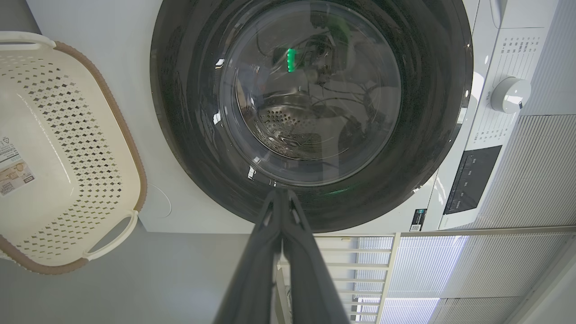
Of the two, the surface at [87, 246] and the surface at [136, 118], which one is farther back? surface at [136, 118]
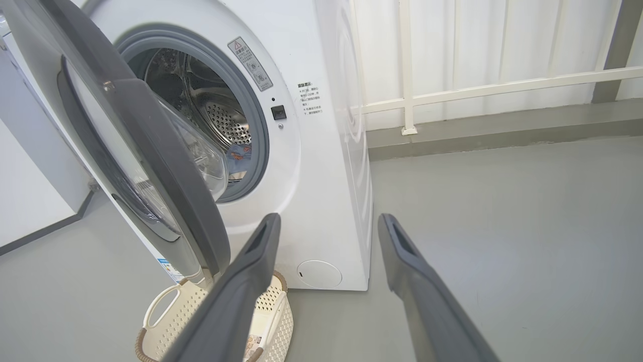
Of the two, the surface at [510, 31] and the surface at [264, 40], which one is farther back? surface at [510, 31]
